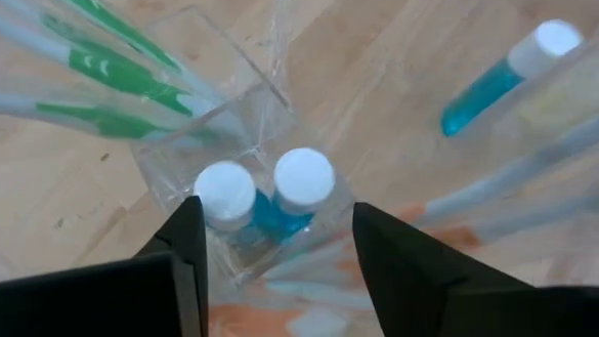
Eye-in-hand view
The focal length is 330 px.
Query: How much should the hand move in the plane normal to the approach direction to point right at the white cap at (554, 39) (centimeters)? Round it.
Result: Move 13 cm right and 5 cm up.
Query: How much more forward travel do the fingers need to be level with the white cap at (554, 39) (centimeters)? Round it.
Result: Around 8 cm to go.
